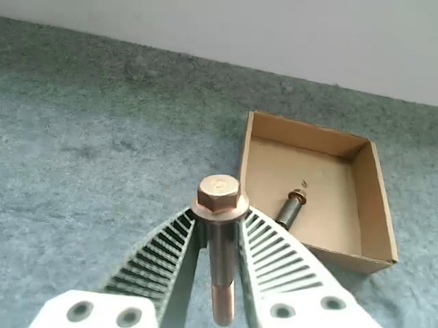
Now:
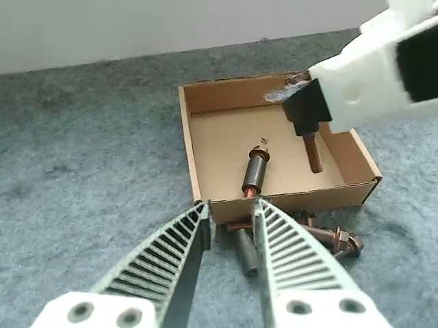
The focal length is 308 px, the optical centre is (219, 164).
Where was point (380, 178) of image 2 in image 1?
[395, 262]
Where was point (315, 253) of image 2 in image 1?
on the gripper
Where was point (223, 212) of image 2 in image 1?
hidden
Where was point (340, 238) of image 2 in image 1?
hidden
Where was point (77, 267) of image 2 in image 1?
[119, 238]
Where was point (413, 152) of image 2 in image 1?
[430, 243]
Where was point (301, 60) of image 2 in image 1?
[362, 118]
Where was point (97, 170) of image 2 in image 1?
[156, 157]
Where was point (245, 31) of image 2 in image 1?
[321, 72]
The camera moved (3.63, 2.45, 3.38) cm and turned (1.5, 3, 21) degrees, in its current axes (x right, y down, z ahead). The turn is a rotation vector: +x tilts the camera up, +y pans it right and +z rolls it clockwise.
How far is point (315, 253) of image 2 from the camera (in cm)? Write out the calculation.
In image 1: it moves with the camera, so can't triangulate
Depth by eye ≈ 10.0 cm
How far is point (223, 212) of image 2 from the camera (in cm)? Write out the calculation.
In image 1: hidden, so can't triangulate
Depth by eye ≈ 24.9 cm
